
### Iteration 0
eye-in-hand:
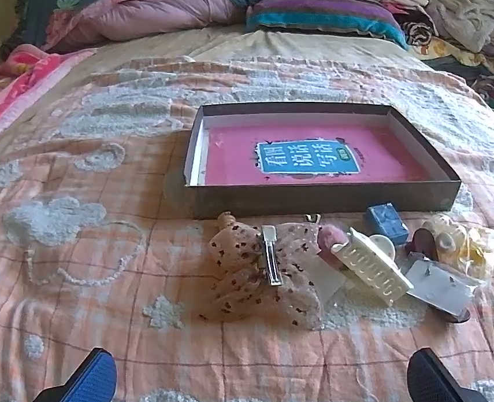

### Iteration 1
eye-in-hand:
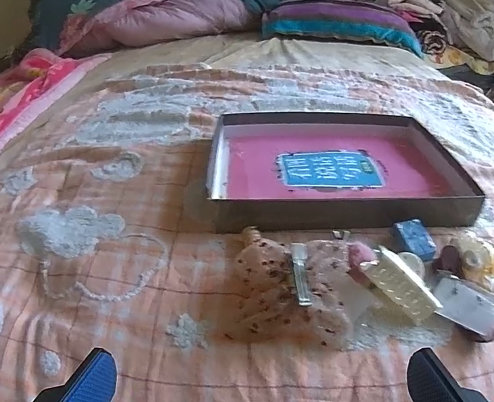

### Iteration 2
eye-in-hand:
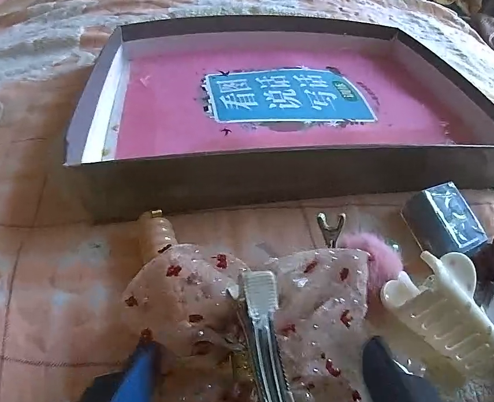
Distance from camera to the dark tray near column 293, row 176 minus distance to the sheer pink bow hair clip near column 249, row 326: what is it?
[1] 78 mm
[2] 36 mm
[1]

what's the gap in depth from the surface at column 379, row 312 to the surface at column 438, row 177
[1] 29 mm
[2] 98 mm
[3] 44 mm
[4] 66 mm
[4]

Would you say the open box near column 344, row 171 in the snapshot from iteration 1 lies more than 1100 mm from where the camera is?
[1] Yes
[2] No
[2]

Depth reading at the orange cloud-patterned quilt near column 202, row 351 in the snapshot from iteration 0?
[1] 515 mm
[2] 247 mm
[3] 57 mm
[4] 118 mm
[2]

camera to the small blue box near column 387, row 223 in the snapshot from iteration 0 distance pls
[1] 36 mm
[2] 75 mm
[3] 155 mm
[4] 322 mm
[4]

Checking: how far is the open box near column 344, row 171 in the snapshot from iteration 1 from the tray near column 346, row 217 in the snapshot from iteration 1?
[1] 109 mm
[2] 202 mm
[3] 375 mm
[1]

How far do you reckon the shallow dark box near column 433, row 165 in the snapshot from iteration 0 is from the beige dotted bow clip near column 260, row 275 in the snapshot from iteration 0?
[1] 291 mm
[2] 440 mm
[1]

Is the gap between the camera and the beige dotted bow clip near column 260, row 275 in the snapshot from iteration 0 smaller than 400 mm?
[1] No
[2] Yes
[2]

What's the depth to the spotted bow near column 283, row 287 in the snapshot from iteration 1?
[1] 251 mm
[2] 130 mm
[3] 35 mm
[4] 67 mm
[1]

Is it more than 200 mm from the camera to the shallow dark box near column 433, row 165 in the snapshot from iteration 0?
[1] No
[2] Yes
[2]

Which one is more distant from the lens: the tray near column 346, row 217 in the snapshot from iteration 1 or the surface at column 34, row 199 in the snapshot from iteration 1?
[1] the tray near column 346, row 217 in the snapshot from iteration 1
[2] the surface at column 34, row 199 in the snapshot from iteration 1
[2]

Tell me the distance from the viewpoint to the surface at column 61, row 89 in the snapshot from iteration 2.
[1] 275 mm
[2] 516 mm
[1]

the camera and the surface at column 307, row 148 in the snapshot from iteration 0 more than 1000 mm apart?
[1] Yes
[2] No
[2]

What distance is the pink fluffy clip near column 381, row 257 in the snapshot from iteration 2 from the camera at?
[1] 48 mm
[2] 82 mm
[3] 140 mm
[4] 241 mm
[3]

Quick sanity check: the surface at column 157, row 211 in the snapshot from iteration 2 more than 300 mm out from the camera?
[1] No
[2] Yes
[1]

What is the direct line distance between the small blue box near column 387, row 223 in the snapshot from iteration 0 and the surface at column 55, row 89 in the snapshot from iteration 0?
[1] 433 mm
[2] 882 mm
[2]

